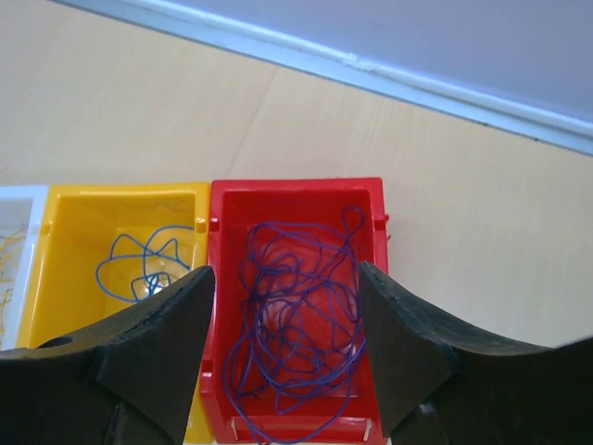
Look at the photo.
Query: The gripper tips — how far from the yellow bin at x=85, y=218 (m)? A rough figure will do.
Result: approximately 0.21m
Query: Should you shift left or right to be lined up with the white bin at x=21, y=203?
Result: left
Query: Would the gripper still be short of the white bin at x=21, y=203 after advancing 0.07m in the direction it points?
Result: yep
